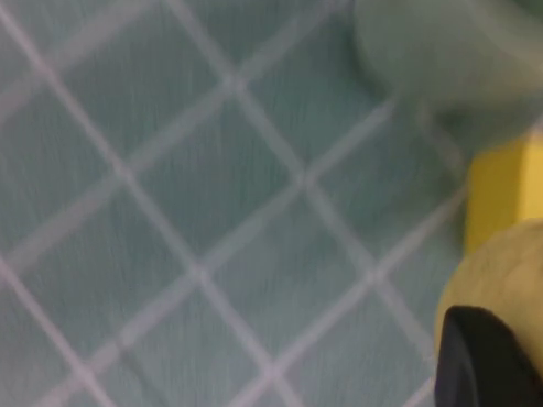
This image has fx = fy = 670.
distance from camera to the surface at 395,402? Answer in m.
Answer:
0.246 meters
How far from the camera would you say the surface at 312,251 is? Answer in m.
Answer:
0.244 meters
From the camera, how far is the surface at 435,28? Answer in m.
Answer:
0.180 meters
